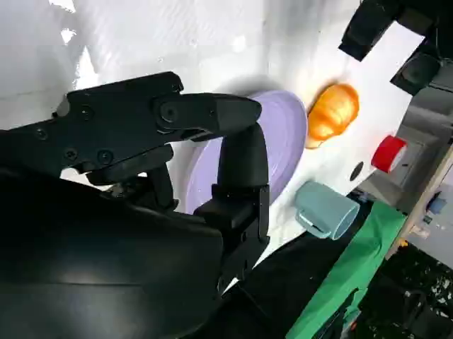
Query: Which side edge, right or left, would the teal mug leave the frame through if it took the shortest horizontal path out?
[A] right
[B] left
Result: A
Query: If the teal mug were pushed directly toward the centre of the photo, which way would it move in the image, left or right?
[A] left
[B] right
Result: A
